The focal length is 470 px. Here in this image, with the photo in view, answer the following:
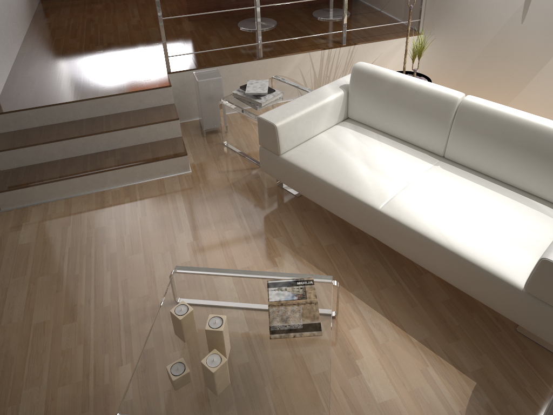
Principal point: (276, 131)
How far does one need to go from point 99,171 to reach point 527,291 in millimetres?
2500

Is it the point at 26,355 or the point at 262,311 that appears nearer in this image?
the point at 262,311

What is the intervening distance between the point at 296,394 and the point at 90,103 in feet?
8.12

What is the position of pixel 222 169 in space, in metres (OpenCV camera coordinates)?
(-0.38, 0.26, 3.32)

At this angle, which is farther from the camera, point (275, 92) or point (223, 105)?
point (223, 105)

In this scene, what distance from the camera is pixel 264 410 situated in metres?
1.62

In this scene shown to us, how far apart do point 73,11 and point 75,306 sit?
3.96 metres

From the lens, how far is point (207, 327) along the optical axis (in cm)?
170

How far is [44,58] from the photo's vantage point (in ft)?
13.4

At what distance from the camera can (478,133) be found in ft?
8.06

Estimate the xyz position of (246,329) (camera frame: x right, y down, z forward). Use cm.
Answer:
(-12, 79, 190)

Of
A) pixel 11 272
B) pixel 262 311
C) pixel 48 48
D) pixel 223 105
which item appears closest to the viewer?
pixel 262 311

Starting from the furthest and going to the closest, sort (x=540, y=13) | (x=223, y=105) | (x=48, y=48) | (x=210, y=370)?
(x=48, y=48), (x=223, y=105), (x=540, y=13), (x=210, y=370)

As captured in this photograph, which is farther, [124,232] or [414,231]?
[124,232]

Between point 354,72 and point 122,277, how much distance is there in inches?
70.9

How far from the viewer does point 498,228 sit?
213 cm

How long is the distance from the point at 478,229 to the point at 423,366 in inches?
25.0

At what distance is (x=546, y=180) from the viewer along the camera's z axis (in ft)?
7.41

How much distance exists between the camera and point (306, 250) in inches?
103

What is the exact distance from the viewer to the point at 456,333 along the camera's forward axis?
2.13 m

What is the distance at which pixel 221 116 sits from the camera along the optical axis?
11.4 feet

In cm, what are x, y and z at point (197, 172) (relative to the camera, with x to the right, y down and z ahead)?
(-55, 28, 330)

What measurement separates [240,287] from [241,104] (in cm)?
150
